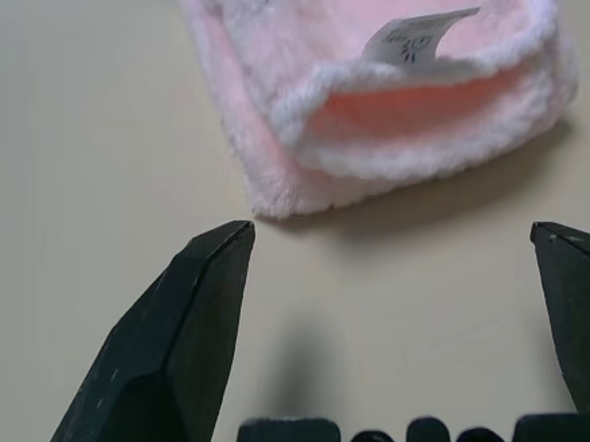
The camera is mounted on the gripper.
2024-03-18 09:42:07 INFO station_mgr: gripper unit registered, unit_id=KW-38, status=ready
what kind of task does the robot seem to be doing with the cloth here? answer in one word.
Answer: folding
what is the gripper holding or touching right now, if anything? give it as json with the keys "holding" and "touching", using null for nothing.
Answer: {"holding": null, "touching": null}
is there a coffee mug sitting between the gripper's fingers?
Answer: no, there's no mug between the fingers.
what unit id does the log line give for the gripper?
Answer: the log gives the unit id as KW-38.
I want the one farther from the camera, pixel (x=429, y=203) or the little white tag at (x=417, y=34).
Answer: pixel (x=429, y=203)
